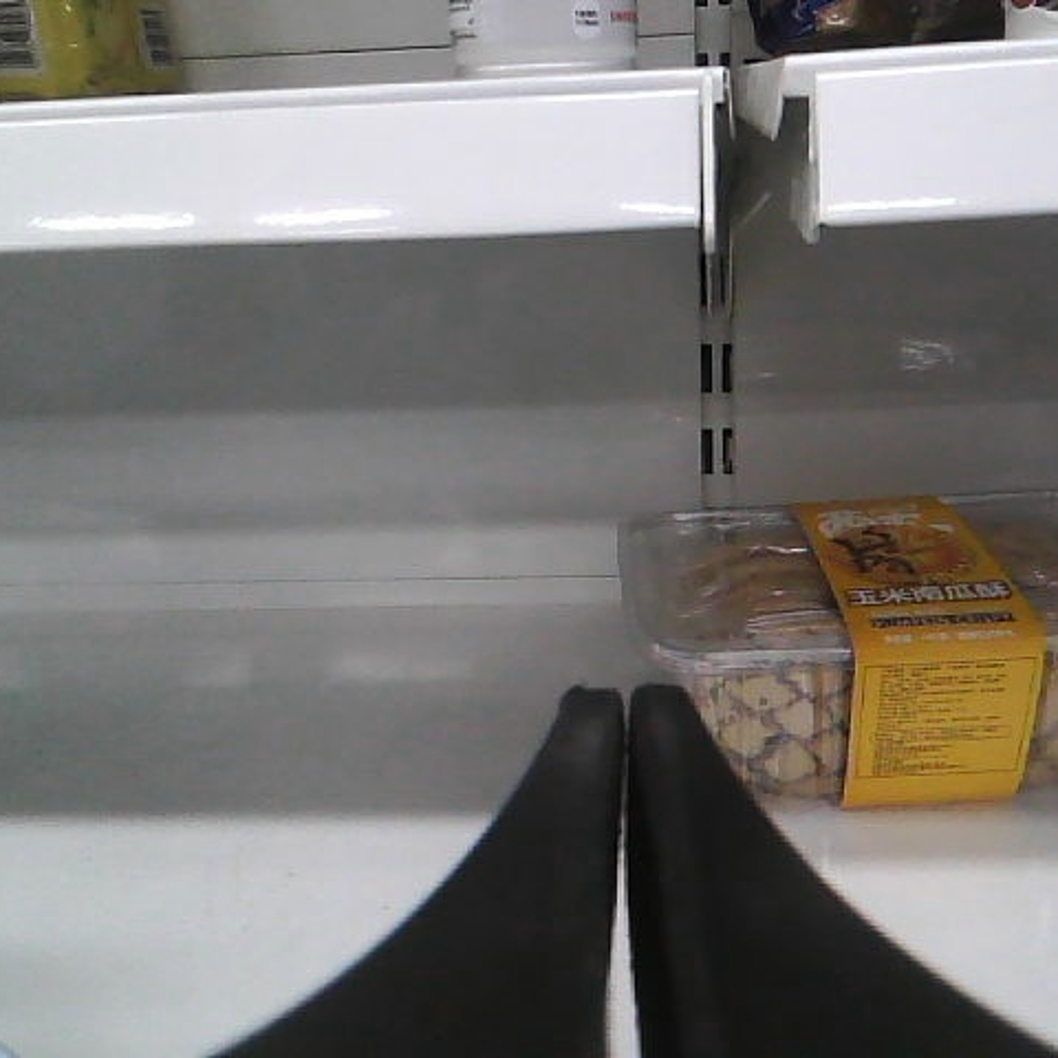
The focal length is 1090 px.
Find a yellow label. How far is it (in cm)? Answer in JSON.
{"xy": [948, 640], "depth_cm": 42.1}
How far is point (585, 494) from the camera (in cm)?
63.1
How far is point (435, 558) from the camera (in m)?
0.65
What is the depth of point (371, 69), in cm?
55.3
